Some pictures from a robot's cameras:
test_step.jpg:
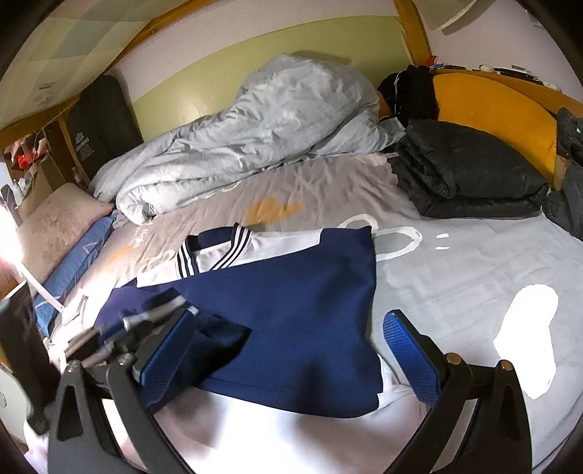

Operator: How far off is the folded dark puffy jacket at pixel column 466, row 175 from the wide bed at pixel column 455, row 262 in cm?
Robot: Close to 12.7 centimeters.
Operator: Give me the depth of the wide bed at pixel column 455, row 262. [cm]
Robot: Maybe 22.9 centimeters.
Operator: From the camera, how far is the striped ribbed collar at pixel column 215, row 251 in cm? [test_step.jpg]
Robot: Looks like 44.7 centimeters.
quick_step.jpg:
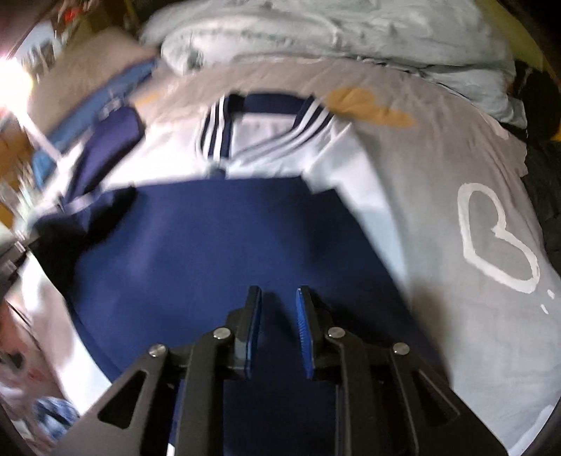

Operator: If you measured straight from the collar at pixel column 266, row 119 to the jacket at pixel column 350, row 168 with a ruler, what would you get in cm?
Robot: About 14.1 centimeters.
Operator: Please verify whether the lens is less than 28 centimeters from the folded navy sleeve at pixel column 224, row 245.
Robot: Yes.
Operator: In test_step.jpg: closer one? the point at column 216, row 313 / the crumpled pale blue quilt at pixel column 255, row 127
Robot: Should be the point at column 216, row 313.
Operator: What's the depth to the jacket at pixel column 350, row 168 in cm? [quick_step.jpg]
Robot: 18.4 centimeters.
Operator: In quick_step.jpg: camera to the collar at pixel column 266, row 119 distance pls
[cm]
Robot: It's roughly 25.2 centimeters from the lens.
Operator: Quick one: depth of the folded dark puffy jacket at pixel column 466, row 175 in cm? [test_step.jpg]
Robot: Close to 23.0 centimeters.
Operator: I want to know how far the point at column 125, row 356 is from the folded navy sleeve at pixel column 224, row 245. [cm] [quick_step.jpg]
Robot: 11.9 centimeters
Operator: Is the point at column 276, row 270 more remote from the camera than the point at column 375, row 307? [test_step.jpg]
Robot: Yes.
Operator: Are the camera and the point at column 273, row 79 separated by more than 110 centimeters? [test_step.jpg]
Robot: No.
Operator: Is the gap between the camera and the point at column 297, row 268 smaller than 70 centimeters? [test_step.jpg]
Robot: Yes.
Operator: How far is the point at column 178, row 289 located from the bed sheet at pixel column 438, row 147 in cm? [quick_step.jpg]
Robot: The distance is about 30.9 centimeters.
